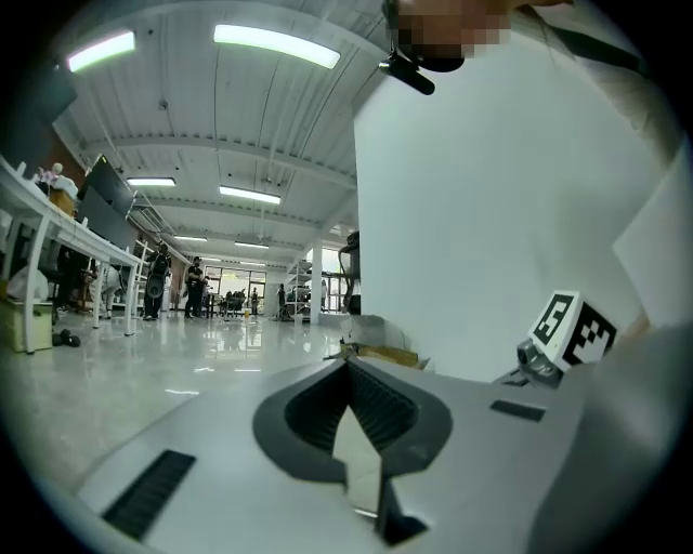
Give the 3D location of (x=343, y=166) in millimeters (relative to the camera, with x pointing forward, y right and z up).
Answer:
(2755, -37, 2095)

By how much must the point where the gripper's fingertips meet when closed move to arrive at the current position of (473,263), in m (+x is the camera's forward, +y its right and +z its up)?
(0.343, 0.408, 0.096)

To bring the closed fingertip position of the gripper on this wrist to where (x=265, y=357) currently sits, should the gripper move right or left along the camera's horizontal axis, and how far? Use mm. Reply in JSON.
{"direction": "left", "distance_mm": 654}

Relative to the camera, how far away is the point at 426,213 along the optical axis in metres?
0.634

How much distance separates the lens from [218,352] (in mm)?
1126

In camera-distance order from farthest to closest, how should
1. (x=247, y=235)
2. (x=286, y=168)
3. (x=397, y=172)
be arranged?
(x=247, y=235), (x=286, y=168), (x=397, y=172)

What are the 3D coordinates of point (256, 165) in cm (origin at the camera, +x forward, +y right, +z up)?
(253.0, -170.4, 212.6)

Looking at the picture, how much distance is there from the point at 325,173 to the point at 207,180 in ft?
8.665

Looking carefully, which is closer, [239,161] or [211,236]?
[239,161]

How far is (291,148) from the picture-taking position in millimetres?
2311

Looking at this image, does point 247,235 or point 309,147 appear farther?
point 247,235

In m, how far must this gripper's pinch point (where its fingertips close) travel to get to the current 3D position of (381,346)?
0.667

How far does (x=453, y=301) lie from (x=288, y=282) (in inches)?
210.09

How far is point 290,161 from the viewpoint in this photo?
2430 millimetres

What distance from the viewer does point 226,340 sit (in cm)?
159.9

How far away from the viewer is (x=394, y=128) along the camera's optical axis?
83.9 centimetres

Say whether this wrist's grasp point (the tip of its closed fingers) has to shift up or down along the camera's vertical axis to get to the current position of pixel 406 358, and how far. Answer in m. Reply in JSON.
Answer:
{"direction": "down", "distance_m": 0.271}

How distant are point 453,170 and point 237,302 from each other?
16.853ft

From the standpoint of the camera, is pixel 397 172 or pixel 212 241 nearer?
pixel 397 172

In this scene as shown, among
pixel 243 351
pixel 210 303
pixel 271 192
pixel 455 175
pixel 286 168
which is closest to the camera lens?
pixel 455 175

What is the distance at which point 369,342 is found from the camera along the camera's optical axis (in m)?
0.794

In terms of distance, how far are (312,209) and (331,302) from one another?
8.909 feet

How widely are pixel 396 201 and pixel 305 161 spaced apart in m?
2.649

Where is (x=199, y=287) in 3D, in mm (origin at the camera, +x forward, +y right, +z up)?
(3803, -4214, -314)

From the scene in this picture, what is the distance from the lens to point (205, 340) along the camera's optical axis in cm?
144.5

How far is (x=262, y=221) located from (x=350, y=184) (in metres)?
2.864

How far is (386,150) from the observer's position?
2.978 ft
